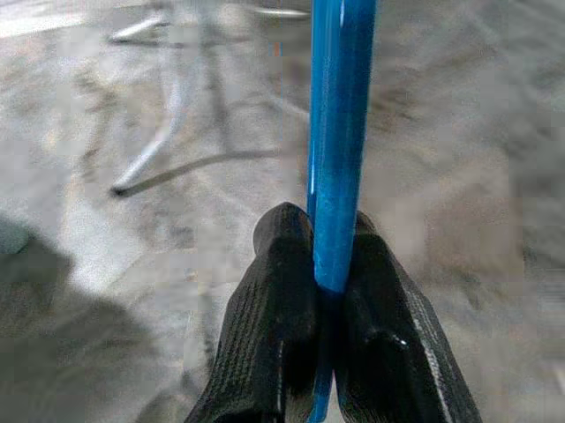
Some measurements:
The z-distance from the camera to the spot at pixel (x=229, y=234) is 79.9 cm.
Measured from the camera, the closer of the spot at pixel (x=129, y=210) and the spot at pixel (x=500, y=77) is the spot at pixel (x=129, y=210).
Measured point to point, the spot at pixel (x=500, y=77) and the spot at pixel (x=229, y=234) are 84.6 cm apart.
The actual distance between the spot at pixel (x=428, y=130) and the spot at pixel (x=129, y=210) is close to 75.8 cm.
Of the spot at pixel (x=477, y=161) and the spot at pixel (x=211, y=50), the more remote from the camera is the spot at pixel (x=211, y=50).
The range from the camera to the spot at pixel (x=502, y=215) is 83.2 cm.
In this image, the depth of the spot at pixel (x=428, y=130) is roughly 90.5 cm.
